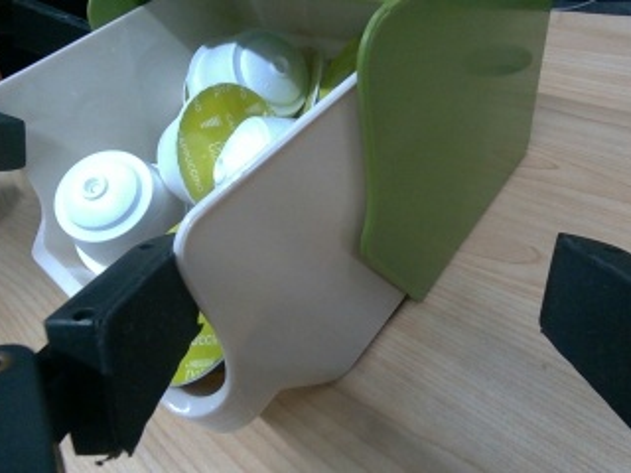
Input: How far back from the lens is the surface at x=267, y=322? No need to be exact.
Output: 11 centimeters.
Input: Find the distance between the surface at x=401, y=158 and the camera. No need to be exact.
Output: 13 centimeters.
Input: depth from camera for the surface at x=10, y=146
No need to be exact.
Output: 16 centimeters.
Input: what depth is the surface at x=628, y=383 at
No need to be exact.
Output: 7 centimeters.
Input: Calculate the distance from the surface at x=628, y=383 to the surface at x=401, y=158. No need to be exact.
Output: 8 centimeters.
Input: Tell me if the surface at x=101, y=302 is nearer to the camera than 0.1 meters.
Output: Yes.
